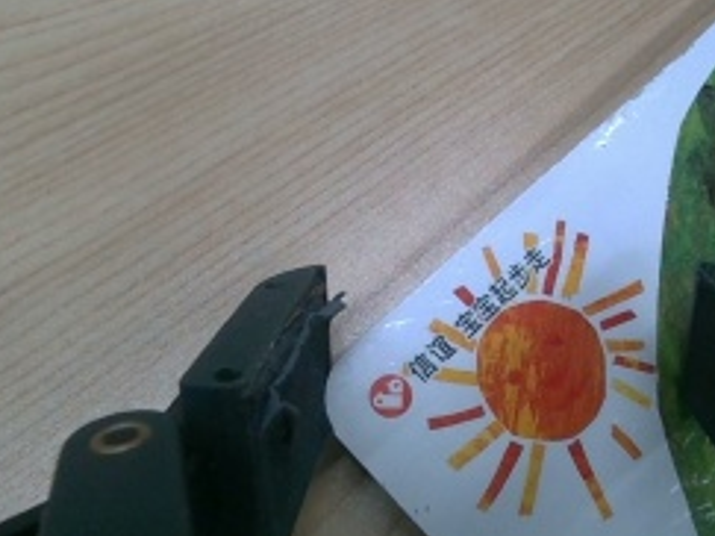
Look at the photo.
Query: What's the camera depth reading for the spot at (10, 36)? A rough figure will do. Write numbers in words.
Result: Five inches
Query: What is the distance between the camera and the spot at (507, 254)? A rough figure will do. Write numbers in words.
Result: Five inches
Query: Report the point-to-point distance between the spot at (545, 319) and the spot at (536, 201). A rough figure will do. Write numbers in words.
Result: One inch
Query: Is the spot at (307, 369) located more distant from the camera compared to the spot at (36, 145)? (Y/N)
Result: N
